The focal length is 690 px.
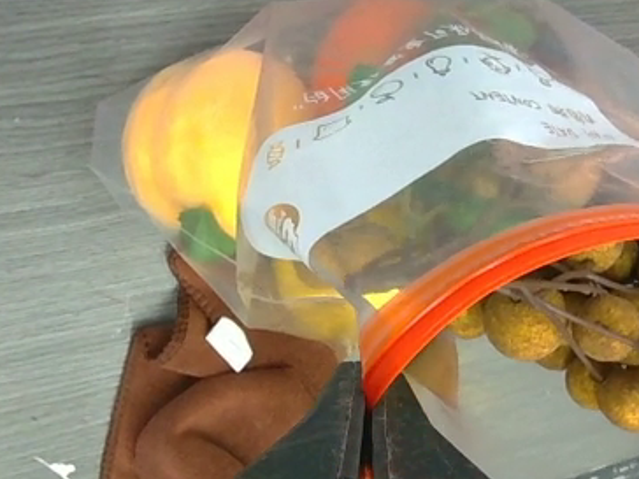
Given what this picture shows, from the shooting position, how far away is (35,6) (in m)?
0.312

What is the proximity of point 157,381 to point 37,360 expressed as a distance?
57mm

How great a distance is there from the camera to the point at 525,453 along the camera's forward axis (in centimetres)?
43.3

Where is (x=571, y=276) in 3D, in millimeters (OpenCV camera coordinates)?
(78, 11, 208)

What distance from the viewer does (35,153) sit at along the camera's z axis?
0.323m

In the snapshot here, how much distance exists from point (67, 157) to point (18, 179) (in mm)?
24

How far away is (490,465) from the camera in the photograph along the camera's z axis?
0.427m

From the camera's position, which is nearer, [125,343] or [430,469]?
[430,469]

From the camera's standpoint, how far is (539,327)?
0.689 ft

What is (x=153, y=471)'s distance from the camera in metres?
0.337

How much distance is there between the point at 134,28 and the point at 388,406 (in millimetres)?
260

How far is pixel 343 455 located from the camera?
92 millimetres

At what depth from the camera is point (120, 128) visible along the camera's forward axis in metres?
0.329

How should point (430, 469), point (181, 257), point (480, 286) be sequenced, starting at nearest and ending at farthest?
point (430, 469)
point (480, 286)
point (181, 257)

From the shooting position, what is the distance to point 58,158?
0.325 meters

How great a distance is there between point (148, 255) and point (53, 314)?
5.3 cm

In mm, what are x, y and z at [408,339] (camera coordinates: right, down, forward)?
(15, 17, 118)

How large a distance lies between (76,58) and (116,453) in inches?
7.54

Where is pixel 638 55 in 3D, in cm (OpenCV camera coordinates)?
(18.7, -10.8, 39.9)

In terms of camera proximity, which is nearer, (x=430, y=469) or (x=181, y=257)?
(x=430, y=469)

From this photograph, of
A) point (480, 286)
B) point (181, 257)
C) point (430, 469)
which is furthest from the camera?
point (181, 257)

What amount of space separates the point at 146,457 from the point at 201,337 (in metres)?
0.065
